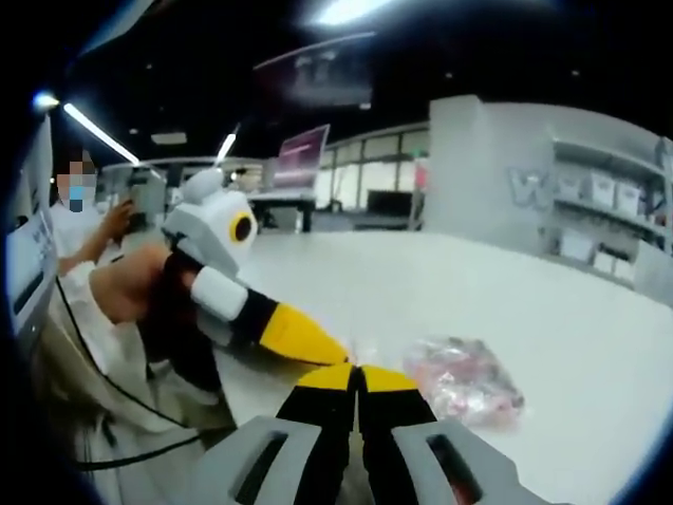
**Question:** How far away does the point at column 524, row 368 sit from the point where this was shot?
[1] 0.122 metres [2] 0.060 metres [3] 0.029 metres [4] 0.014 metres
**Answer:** [1]

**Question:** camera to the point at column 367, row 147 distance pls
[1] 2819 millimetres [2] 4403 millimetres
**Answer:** [2]

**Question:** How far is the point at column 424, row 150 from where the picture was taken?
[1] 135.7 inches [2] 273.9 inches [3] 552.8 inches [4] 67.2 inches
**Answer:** [1]

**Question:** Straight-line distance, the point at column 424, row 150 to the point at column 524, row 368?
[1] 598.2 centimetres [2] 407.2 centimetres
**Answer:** [2]

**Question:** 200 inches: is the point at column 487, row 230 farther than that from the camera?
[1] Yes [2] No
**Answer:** [2]

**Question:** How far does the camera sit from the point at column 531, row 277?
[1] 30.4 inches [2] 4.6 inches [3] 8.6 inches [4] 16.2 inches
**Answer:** [4]

